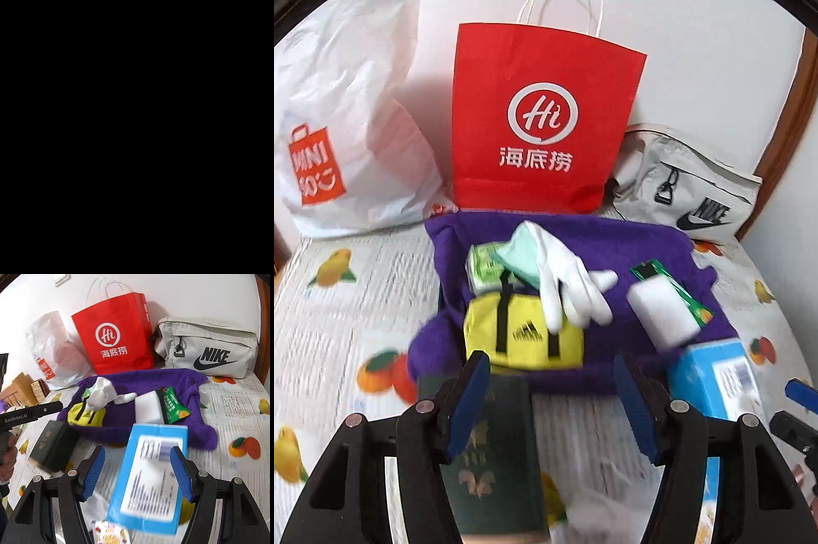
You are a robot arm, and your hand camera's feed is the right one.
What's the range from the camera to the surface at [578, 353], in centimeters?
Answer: 21.9 cm
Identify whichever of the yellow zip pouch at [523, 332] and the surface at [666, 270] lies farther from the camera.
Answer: the surface at [666, 270]
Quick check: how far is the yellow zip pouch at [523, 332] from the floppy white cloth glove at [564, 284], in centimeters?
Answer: 5.8 cm
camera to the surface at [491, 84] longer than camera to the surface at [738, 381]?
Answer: yes
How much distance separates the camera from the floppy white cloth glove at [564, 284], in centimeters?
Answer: 21.5 cm
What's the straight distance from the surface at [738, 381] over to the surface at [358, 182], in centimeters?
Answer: 45.0 cm
